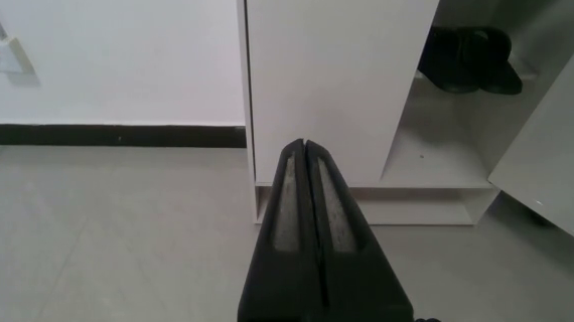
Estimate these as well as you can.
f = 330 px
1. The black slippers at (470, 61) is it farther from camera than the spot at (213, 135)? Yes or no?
No.
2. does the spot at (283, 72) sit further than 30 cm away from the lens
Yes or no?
Yes.
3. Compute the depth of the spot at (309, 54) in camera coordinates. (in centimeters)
46.6 cm.
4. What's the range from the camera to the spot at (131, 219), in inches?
29.6 in.
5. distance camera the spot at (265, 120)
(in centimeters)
53.5 cm.
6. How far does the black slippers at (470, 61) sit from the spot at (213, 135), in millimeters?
608 mm.
